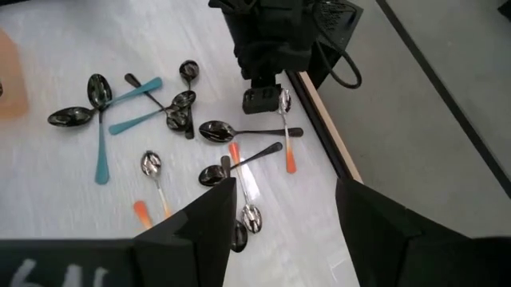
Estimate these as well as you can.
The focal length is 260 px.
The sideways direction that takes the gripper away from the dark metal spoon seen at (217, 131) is right.
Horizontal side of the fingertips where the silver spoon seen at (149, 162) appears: left
